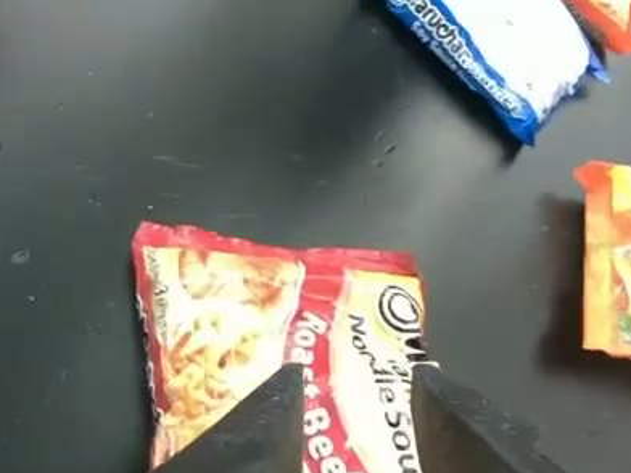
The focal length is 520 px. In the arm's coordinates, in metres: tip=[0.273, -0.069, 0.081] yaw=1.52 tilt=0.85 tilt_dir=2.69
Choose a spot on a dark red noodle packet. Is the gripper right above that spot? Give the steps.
Dark red noodle packet: at (259, 322)
Where the gripper would land: (242, 441)
Gap right in the picture ≈ -0.006 m, after correcting for the viewing angle (in raw pixels, the point is right of the landing spot)
Gap up in the picture ≈ 0.032 m
Picture right, in the arm's axes = (cos(yaw), sin(yaw)) = (cos(1.52), sin(1.52)) = (0.051, 0.999)
Picture up, in the arm's axes = (-sin(yaw), cos(yaw)) = (-0.999, 0.051)
Move = gap right * picture right + gap up * picture up = -0.006 * (0.051, 0.999) + 0.032 * (-0.999, 0.051) = (-0.032, -0.004) m
Goal = tip + move = (0.273, -0.069) + (-0.032, -0.004) = (0.241, -0.073) m
Length of the move = sqrt((-0.032)^2 + (-0.004)^2) = 0.032 m
Lined up (within 0.02 m)? 0.032 >= 0.02, so no
